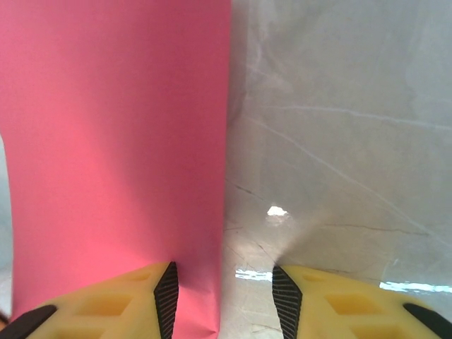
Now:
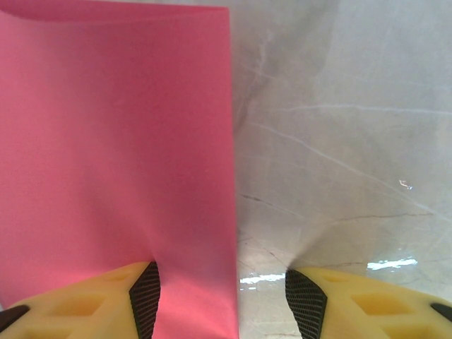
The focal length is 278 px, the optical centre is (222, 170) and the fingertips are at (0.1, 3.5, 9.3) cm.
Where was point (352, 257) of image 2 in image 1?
[339, 264]
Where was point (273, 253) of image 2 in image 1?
[262, 247]
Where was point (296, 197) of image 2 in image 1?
[286, 195]
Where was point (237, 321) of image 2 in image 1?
[219, 309]
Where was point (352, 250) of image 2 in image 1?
[340, 257]
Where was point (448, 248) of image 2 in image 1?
[445, 274]
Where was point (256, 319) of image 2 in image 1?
[243, 306]
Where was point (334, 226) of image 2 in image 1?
[322, 230]
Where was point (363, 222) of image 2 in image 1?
[352, 230]
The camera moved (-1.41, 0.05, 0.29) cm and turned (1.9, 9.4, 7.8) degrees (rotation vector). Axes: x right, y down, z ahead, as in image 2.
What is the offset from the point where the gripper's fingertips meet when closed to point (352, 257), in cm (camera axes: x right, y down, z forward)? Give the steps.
In image 1: (339, 264)
Lens distortion: small
With the camera's turn undone = (339, 264) rotated by (-1.9, -9.4, -7.8) degrees = (301, 256)
Shift in x = 301 - 352 = -51 px
Pixels from centre = 301 - 222 = 79 px
Depth = (focal length * move right - pixels from centre * move ahead) / shift = (278 * (-1.41) - 79 * 0.29) / (-51) = (-391.98 - 22.91) / (-51) = -414.89 / (-51) = 8.1 cm
Right of the camera = (x - centre x) * depth / focal length = (352 - 222) * 8.1 / 278 = 3.8 cm
Down from the camera = (y - centre y) * depth / focal length = (257 - 170) * 8.1 / 278 = 2.5 cm
Offset = (right, down, depth) - fingertips = (3.8, 2.5, 8.1) - (0.1, 3.5, 9.3) = (3.7, -1.0, -1.2) cm
Would closing now pinch that exact spot? maybe
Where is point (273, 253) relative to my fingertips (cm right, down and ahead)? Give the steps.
In image 1: (262, 247)
Lens distortion: small
With the camera's turn undone = (262, 247) rotated by (-1.9, -9.4, -7.8) degrees = (227, 253)
Shift in x = 227 - 273 = -46 px
Pixels from centre = 227 - 222 = 5 px
Depth = (focal length * move right - pixels from centre * move ahead) / shift = (278 * (-1.41) - 5 * 0.29) / (-46) = (-391.98 - 1.45) / (-46) = -393.43 / (-46) = 8.6 cm
Right of the camera = (x - centre x) * depth / focal length = (273 - 222) * 8.6 / 278 = 1.6 cm
Down from the camera = (y - centre y) * depth / focal length = (253 - 170) * 8.6 / 278 = 2.6 cm
Offset = (right, down, depth) - fingertips = (1.6, 2.6, 8.6) - (0.1, 3.5, 9.3) = (1.5, -0.9, -0.7) cm
Would closing now pinch that exact spot? maybe
